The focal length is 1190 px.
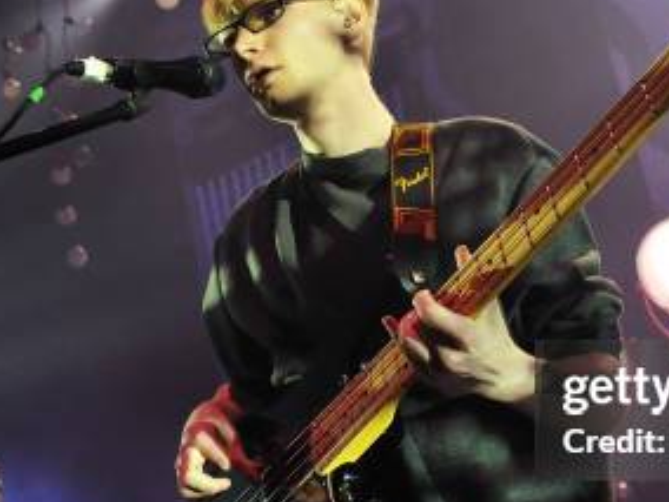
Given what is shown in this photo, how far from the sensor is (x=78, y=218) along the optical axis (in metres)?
5.37

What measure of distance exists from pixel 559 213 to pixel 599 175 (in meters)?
0.12

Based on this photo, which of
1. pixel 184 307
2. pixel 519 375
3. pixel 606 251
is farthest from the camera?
pixel 184 307

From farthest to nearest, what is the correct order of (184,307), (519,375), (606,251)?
(184,307)
(606,251)
(519,375)

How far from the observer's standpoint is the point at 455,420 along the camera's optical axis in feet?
9.36

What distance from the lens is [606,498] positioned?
283 cm

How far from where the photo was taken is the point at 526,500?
2.80 metres

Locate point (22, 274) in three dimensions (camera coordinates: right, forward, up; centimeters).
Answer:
(-140, 547, -11)

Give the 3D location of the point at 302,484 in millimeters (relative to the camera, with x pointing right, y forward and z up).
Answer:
(-74, 2811, -547)

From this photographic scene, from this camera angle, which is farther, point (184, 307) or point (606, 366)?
point (184, 307)

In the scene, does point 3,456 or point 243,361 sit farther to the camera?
point 3,456

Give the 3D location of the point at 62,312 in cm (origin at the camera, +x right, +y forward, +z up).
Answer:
(-121, 539, -27)

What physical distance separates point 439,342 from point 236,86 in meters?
2.45

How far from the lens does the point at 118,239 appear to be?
17.3 ft

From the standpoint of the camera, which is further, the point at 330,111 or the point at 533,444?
the point at 330,111

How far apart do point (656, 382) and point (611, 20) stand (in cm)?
177

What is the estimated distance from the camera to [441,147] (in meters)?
3.14

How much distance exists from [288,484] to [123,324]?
250 centimetres

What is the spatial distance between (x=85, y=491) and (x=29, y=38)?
1.93 metres

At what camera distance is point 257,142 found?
4.70m

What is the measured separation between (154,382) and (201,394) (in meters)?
0.28

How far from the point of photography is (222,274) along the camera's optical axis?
3537 mm

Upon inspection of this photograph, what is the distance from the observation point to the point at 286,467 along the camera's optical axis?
2905 mm
